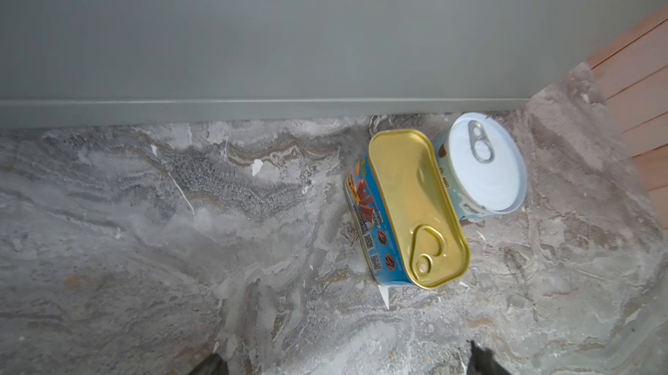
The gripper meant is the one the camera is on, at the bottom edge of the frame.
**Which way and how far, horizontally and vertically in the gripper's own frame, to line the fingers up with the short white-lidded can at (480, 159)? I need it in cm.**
right: 10.2 centimeters and up: 4.6 centimeters

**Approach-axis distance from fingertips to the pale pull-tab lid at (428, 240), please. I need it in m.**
0.078 meters

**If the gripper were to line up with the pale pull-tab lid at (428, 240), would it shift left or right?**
right

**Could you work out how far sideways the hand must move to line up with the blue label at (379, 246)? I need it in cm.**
right: 2.6 centimeters

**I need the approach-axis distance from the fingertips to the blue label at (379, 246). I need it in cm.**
8.7 centimeters

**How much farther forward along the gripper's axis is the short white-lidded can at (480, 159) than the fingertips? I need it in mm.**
119 millimeters

